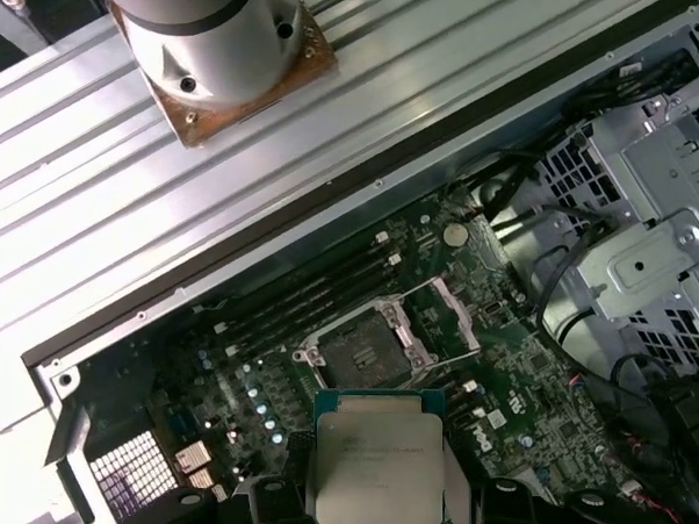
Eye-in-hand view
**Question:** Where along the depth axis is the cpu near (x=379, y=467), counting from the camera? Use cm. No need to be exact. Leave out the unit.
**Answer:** 15

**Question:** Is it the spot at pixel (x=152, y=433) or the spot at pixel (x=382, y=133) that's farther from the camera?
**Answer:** spot at pixel (x=382, y=133)

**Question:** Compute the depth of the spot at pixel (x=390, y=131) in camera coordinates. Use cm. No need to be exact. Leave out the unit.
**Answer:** 42

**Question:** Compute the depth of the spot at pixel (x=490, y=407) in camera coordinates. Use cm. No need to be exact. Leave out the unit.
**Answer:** 37

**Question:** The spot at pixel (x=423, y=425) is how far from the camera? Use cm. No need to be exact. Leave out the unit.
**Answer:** 15

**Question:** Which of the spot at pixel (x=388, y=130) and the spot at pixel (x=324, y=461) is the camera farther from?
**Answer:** spot at pixel (x=388, y=130)

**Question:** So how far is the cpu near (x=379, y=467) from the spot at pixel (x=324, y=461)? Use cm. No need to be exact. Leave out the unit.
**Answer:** 2

